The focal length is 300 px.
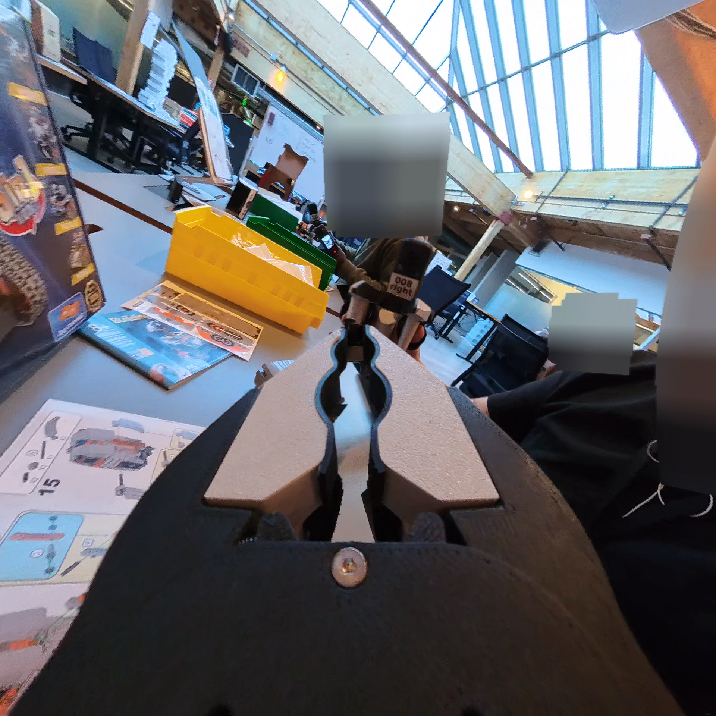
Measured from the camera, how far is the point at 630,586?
0.269 m

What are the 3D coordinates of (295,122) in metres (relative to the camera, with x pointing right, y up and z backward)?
(-0.686, 2.570, -3.278)

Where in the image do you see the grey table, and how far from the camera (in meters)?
(116, 371), 0.294 meters

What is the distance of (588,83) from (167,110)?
19.949ft

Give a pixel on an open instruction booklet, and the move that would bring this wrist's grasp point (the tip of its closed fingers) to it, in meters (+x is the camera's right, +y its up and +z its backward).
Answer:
(97, 465), offset (-0.187, -0.091, -0.063)

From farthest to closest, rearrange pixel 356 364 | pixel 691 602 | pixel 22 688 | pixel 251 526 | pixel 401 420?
pixel 356 364, pixel 691 602, pixel 22 688, pixel 401 420, pixel 251 526

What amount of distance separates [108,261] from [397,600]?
1.906 feet

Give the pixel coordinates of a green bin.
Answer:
(286,236)

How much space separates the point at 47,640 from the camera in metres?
0.139

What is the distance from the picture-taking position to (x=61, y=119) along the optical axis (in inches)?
138.47

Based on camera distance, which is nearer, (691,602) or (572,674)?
(572,674)

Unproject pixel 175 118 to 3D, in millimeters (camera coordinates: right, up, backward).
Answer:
(-2604, 3412, -4277)

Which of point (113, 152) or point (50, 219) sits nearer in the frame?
point (50, 219)

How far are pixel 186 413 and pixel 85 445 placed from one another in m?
0.082

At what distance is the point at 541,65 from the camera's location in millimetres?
4622

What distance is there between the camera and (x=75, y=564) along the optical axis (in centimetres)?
16.5

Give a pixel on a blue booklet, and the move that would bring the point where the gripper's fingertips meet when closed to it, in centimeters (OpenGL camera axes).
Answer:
(155, 348), offset (-23.1, -0.4, -19.1)

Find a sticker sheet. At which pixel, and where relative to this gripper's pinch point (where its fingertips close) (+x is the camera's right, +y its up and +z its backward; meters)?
(194,314), offset (-0.246, 0.052, -0.300)

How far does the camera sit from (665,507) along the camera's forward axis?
282 mm

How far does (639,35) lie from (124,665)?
343.0 centimetres

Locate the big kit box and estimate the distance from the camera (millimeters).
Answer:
[35, 232], 225 millimeters

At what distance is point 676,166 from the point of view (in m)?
4.145

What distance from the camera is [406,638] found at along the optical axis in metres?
0.043
